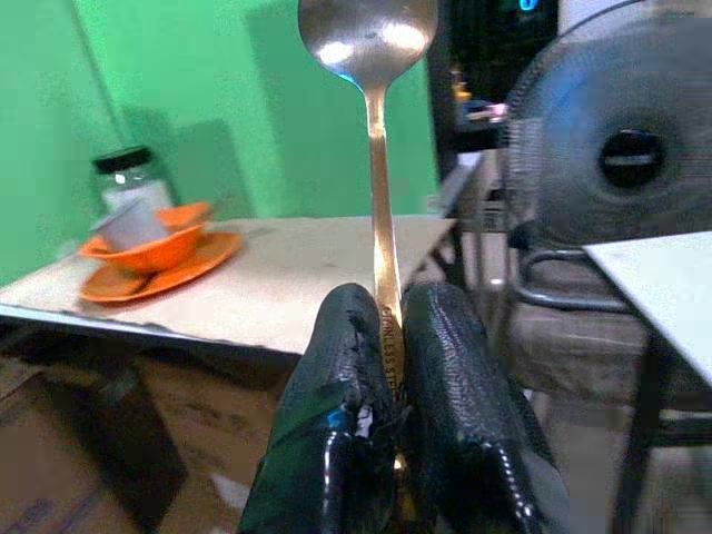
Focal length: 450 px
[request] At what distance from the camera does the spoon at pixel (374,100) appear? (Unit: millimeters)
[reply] The spoon at pixel (374,100) sits about 136 mm away.
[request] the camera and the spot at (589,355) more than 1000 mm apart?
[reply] no
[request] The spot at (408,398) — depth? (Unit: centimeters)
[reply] It's about 7.5 cm away.
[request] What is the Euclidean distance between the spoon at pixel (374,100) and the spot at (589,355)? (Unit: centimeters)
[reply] Looks like 70.9 cm.
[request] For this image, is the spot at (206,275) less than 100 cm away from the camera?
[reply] yes
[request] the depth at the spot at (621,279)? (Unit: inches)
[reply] Depth: 15.7 in.
